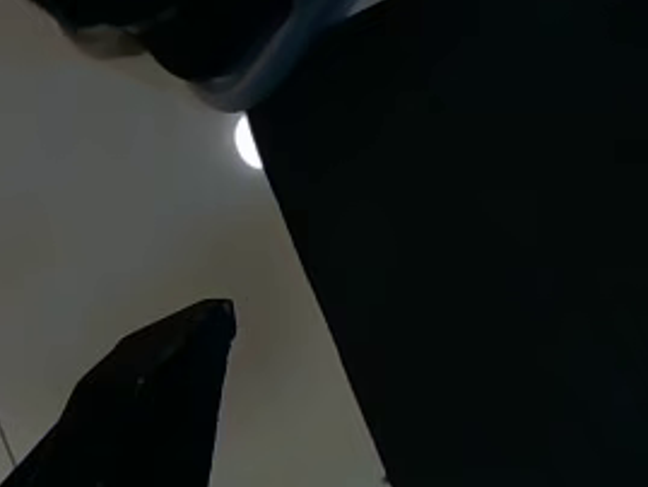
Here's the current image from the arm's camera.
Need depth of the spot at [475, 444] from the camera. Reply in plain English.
Estimated at 25.8 inches.
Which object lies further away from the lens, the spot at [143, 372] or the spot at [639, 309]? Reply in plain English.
The spot at [639, 309] is further.
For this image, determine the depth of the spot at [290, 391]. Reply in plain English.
Roughly 28.1 inches from the viewpoint.
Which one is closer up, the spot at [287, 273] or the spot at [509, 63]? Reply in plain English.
The spot at [509, 63] is nearer.
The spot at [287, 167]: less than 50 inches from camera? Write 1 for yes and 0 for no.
1
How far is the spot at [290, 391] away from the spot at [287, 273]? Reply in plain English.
Roughly 3.5 inches.
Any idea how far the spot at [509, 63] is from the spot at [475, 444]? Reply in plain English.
Around 10.1 inches, point to point.
